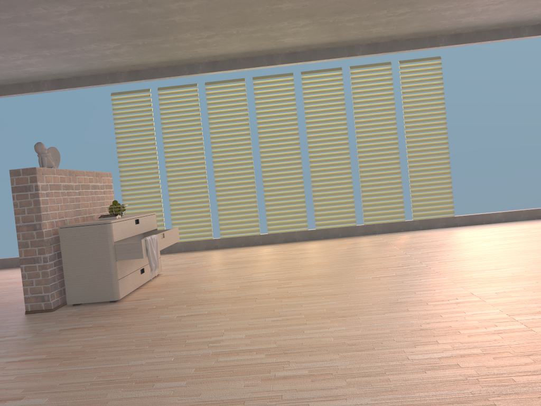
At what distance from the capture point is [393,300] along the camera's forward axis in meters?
2.80

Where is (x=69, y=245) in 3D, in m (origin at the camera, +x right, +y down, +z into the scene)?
(-1.50, 0.32, 3.50)

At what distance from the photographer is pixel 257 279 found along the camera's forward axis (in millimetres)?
3879

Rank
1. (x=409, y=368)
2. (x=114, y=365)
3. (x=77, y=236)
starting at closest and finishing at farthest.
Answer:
(x=409, y=368), (x=114, y=365), (x=77, y=236)

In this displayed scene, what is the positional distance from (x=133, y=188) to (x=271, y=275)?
10.2ft

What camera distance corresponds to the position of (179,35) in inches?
198

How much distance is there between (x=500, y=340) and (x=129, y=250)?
8.36 feet

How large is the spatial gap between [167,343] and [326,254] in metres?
2.70

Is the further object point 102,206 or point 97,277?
point 102,206

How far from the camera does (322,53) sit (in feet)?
20.0

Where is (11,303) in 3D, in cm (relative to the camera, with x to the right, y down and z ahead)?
(-214, 83, 387)

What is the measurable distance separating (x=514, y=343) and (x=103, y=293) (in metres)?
2.75

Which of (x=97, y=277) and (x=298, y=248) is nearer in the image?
(x=97, y=277)

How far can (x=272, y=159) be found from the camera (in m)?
6.21

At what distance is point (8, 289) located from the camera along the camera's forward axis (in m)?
4.62

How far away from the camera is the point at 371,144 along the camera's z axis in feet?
20.2

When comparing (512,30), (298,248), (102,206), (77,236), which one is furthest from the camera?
(512,30)

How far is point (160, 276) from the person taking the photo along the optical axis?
451 cm

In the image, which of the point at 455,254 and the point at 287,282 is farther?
the point at 455,254

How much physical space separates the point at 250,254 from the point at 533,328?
3.65m

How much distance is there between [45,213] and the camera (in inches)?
136

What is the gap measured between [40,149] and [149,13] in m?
1.68

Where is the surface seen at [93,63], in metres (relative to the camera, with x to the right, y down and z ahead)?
(-2.17, -1.71, 5.74)
